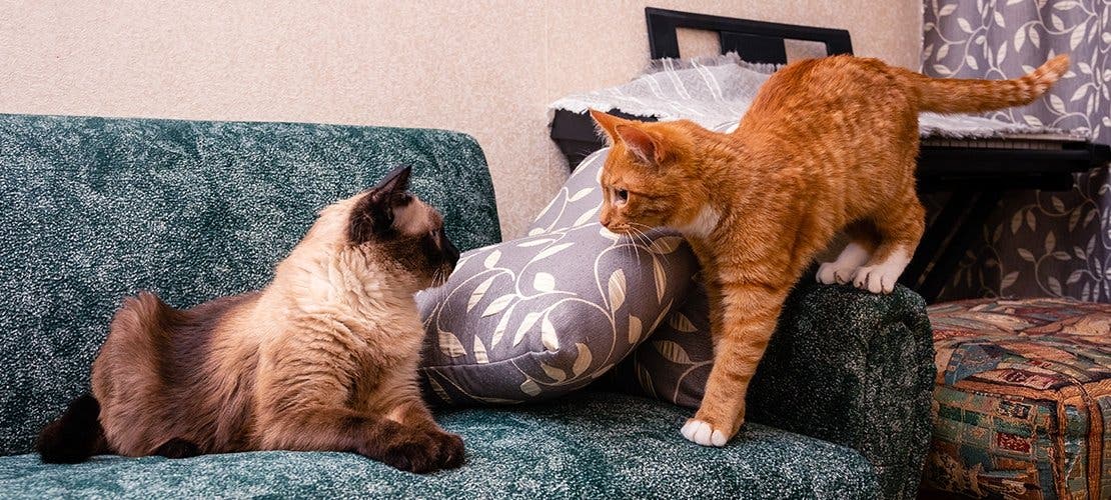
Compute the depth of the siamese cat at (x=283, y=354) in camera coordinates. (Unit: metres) 1.4
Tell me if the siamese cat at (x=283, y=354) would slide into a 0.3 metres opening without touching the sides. yes
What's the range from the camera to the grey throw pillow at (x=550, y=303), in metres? 1.4
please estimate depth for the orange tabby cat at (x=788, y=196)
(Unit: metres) 1.5
